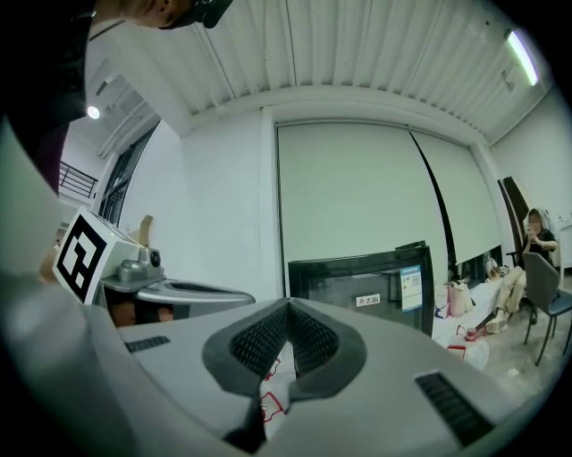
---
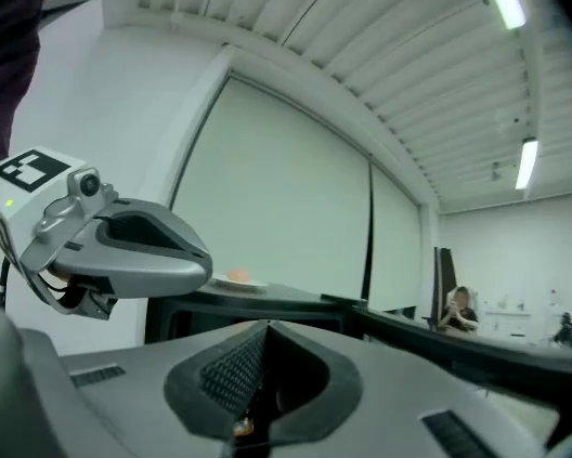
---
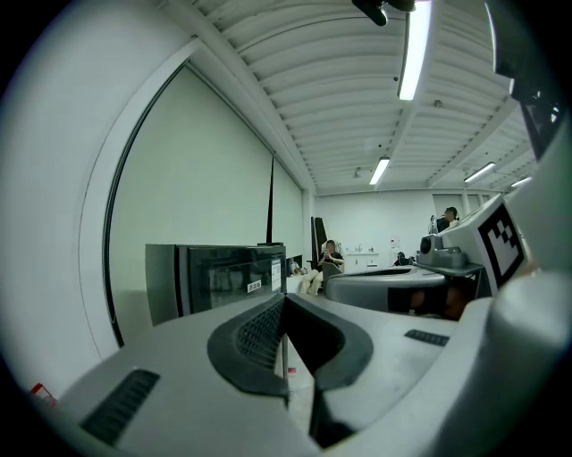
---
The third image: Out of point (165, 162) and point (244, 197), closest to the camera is point (165, 162).
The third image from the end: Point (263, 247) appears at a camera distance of 87.0 cm.
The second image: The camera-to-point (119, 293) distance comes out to 6.3 cm.
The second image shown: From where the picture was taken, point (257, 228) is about 100.8 cm away.
